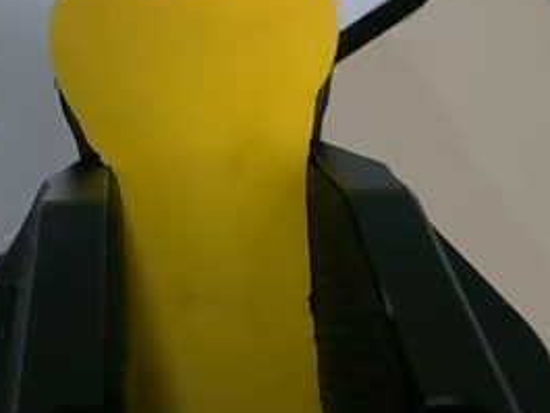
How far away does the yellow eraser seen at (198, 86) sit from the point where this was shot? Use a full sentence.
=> Relative to the camera, the yellow eraser seen at (198, 86) sits at a depth of 91 millimetres.
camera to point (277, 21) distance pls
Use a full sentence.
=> As far as I can tell, point (277, 21) is 95 millimetres from the camera.
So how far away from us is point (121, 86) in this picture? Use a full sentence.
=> Point (121, 86) is at a depth of 90 millimetres.
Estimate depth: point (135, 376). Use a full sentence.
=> In this image, the depth of point (135, 376) is roughly 88 millimetres.
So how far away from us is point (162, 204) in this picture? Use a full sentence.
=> The z-distance from the camera to point (162, 204) is 90 millimetres.
